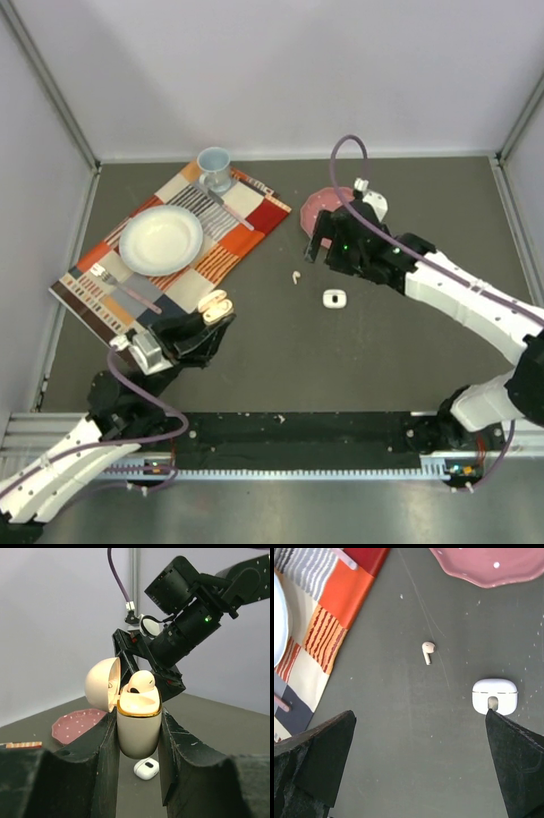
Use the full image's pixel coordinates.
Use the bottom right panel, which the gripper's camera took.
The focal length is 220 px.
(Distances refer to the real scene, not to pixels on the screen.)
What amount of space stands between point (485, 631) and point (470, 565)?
8.2cm

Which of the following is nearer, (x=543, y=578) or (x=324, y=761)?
(x=324, y=761)

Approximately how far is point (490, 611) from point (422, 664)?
0.380 feet

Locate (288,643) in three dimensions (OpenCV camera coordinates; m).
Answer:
(-0.233, -0.077, 0.445)

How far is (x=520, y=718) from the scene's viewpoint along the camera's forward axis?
0.268m

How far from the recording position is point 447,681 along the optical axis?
30.7 centimetres

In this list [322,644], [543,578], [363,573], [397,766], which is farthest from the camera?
[322,644]

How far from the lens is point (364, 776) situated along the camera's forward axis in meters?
0.405

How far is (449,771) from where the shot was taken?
0.323 meters

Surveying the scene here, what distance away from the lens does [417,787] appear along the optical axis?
0.354 m

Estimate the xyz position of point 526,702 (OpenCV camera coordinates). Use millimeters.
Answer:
(146, 24, 263)

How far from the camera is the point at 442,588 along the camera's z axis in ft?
0.963

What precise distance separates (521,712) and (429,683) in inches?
5.10

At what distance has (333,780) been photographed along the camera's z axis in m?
0.117

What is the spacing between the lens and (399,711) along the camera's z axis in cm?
35.0

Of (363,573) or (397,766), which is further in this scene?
(397,766)

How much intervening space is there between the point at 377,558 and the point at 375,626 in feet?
0.314
